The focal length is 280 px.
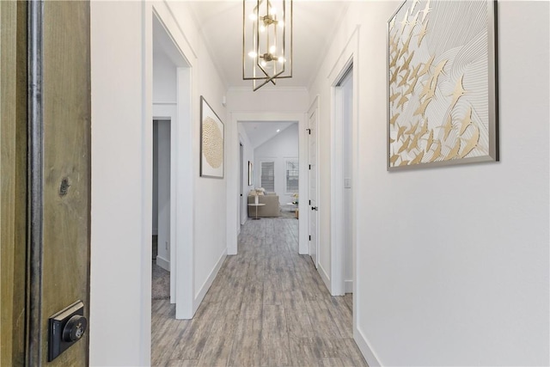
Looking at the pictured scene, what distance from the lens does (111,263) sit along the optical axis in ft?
3.79

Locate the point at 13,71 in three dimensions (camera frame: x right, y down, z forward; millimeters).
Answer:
(-363, -155, 394)

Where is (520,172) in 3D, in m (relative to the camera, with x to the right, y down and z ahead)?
(0.66, -0.03, 0.77)

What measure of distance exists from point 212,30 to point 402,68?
6.77 ft

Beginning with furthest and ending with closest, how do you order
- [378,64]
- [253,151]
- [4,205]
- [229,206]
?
[253,151]
[229,206]
[378,64]
[4,205]

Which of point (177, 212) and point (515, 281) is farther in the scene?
point (177, 212)

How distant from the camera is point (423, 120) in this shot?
120 cm

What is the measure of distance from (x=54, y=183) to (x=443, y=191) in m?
1.18

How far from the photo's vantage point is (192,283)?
7.95 feet

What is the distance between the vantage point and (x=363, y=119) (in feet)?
6.48

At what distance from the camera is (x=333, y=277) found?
9.52 feet

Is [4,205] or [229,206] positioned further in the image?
[229,206]

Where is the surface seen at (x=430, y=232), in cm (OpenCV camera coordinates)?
(64, 20, 118)

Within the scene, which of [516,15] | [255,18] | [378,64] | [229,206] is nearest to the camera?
[516,15]

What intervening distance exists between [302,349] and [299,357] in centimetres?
9

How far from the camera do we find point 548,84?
691 millimetres

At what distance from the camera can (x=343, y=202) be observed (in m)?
2.96

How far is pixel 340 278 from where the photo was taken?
9.53ft

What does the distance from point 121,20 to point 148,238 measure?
41.2 inches

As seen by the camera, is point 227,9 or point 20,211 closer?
point 20,211

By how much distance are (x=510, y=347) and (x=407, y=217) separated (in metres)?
0.63

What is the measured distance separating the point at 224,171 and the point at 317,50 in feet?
6.56

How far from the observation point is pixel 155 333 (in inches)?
86.0
